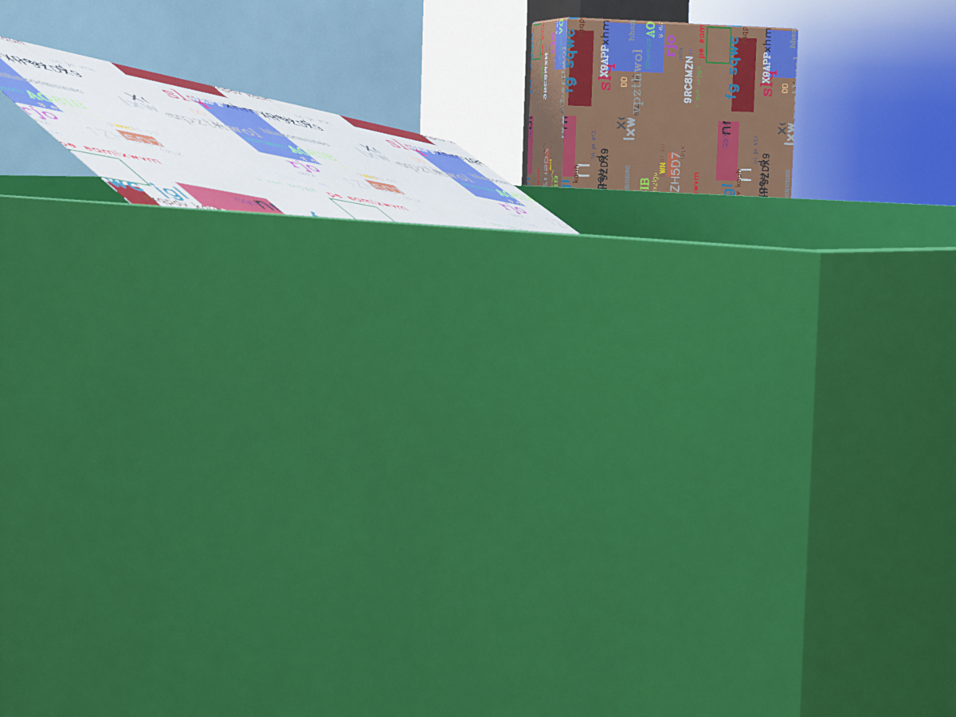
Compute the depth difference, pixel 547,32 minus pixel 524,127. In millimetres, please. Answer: About -1747 millimeters.
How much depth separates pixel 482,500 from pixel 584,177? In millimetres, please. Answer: About 496 millimeters.
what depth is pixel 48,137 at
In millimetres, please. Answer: About 1023 millimeters.
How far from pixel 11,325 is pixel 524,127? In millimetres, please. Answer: About 2182 millimeters.
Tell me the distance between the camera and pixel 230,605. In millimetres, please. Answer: About 401 millimeters.
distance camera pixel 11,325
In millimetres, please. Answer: About 449 millimeters.
